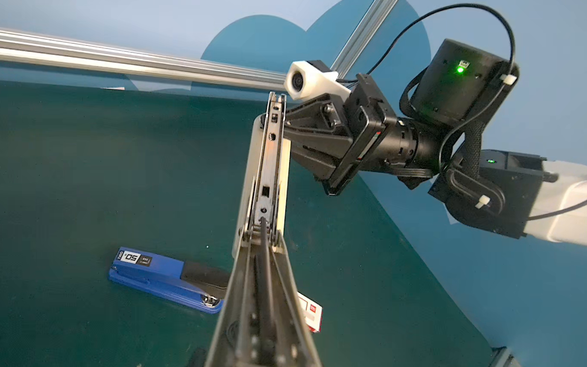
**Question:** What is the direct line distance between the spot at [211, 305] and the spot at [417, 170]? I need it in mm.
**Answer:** ~280 mm.

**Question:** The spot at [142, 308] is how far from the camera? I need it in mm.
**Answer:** ~321 mm.

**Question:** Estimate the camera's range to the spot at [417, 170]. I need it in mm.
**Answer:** ~292 mm.

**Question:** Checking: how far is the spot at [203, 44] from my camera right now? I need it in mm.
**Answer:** ~559 mm.

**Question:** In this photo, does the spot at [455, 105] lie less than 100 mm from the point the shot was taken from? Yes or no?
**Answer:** No.

